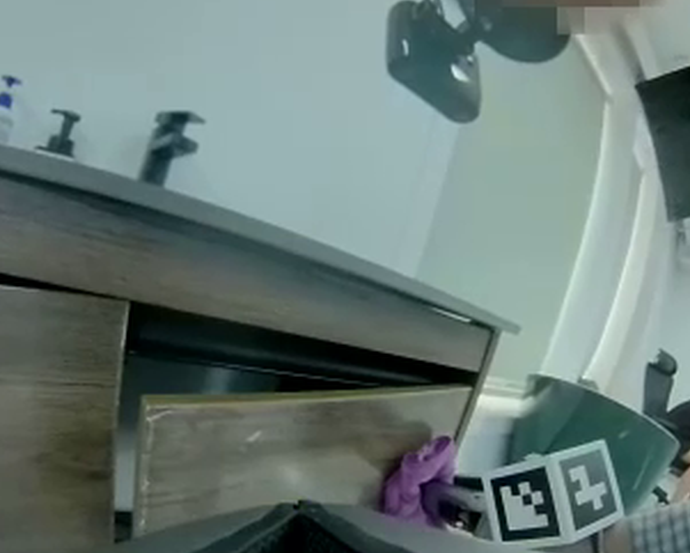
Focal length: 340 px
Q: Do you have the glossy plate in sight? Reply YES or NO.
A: NO
Q: Point to the wood-fronted sink cabinet, then give the depth in inches.
A: (3, 228), 5.2 inches
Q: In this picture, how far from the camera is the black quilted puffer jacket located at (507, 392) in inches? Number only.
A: black quilted puffer jacket not found
Q: What is the distance between the camera and point (310, 111) in inches? Number only.
A: 28.9
